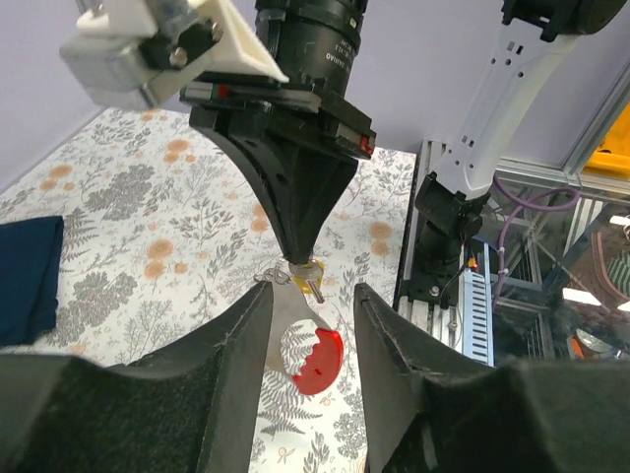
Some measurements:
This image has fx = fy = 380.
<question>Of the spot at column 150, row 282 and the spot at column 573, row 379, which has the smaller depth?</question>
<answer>The spot at column 573, row 379</answer>
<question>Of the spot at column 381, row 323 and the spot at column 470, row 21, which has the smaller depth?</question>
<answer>The spot at column 381, row 323</answer>
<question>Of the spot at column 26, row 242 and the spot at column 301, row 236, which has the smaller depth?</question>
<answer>The spot at column 301, row 236</answer>
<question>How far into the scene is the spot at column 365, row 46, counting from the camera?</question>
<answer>71.8 centimetres</answer>
